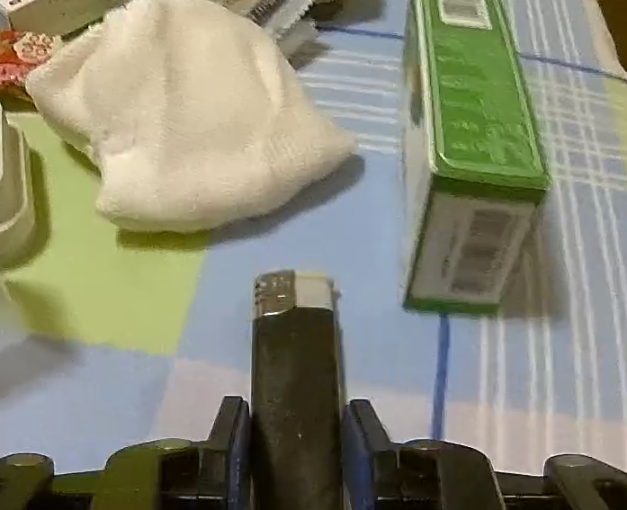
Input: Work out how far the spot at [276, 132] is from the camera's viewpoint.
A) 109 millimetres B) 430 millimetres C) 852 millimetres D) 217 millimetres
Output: D
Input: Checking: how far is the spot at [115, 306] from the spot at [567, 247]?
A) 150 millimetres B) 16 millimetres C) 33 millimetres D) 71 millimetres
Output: A
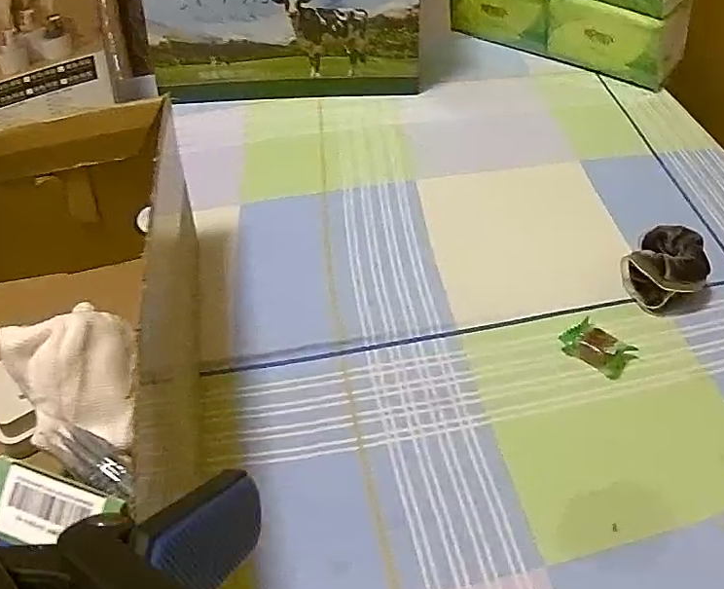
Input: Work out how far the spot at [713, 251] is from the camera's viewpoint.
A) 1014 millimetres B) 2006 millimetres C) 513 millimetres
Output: C
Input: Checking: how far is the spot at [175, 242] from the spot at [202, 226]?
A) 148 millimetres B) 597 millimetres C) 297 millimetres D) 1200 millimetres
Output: A
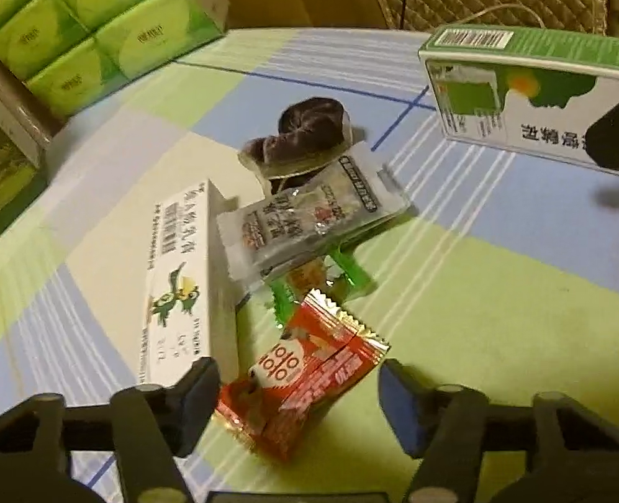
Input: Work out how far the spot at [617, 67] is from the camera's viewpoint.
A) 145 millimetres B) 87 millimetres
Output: A
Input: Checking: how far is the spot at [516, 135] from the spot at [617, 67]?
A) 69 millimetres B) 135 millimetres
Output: A
